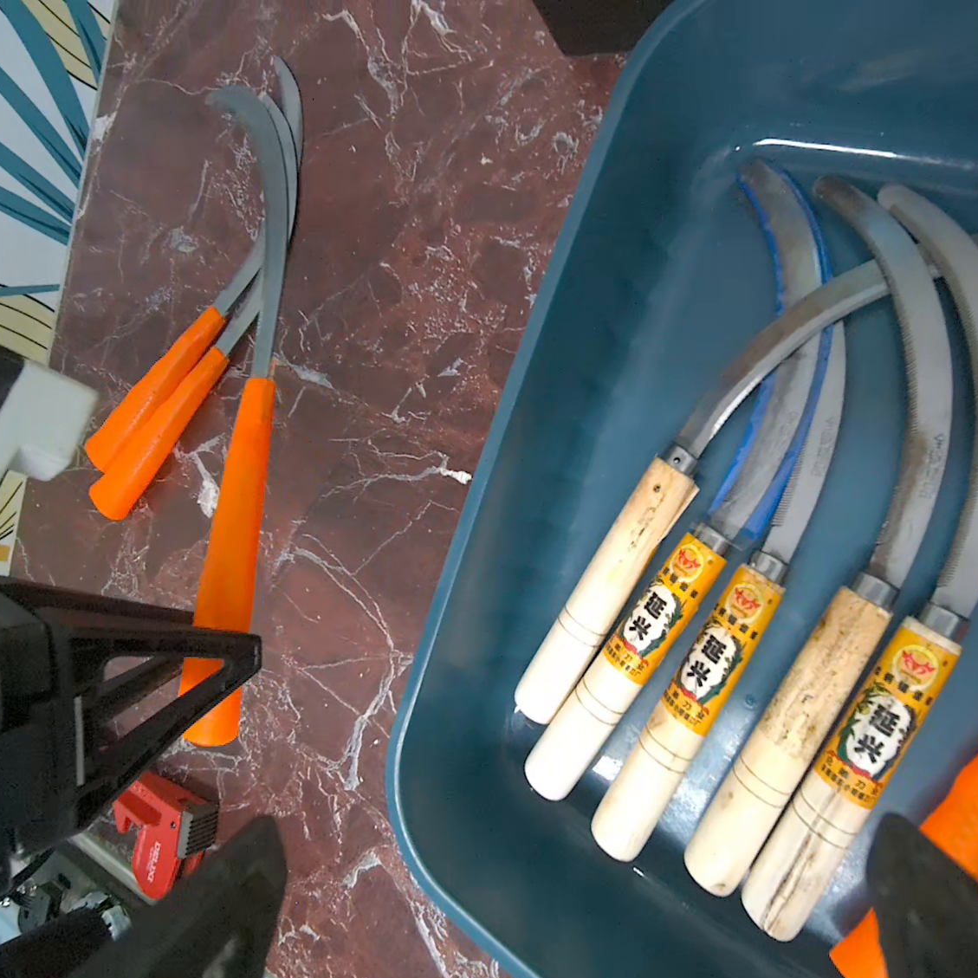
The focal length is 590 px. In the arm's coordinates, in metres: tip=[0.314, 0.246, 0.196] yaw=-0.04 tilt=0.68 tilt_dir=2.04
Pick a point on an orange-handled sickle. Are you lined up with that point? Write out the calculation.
Orange-handled sickle: at (975, 825)
Where the gripper would land if it went straight down: (712, 693)
Offset right in the picture ≈ 0.092 m
Offset up in the picture ≈ -0.039 m
Picture right, in the arm's axes = (cos(yaw), sin(yaw)) = (cos(-0.04), sin(-0.04)) = (0.999, -0.040)
Picture up, in the arm's axes = (-sin(yaw), cos(yaw)) = (0.040, 0.999)
Move = offset right × picture right + offset up × picture up = 0.092 × (0.999, -0.040) + (-0.039) × (0.040, 0.999) = (0.090, -0.043) m
Target = tip + move = (0.314, 0.246) + (0.090, -0.043) = (0.404, 0.203) m
Length of the move = √(0.090² + (-0.043)²) = 0.100 m
Lined up (within 0.02 m)? 0.100 ≥ 0.02, so no
